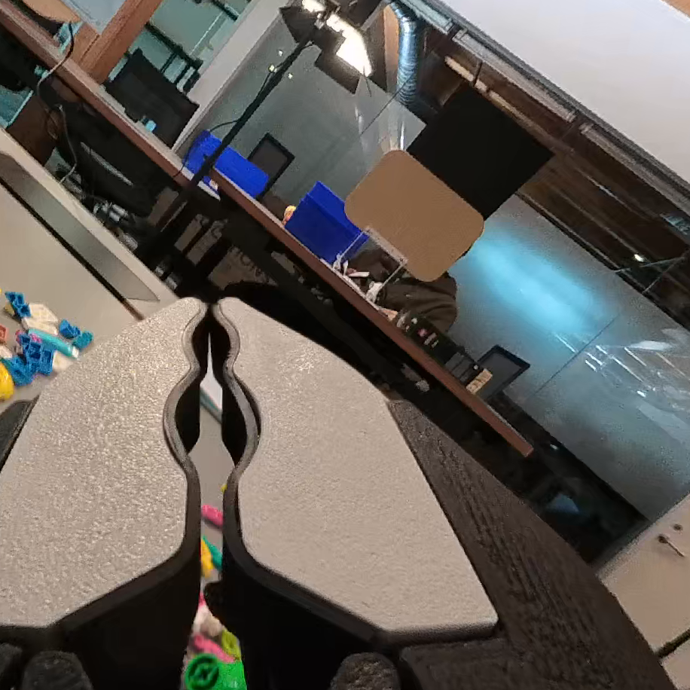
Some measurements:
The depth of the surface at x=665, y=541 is 13.0 feet.
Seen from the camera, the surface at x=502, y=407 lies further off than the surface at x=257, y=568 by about 12.9 feet.
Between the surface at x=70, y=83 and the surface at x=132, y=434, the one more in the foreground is the surface at x=132, y=434.
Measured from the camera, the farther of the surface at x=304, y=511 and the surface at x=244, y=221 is the surface at x=244, y=221.
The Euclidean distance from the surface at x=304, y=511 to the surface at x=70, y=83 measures 6.7 feet.
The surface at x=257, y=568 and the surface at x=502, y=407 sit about 13.3 feet from each other.
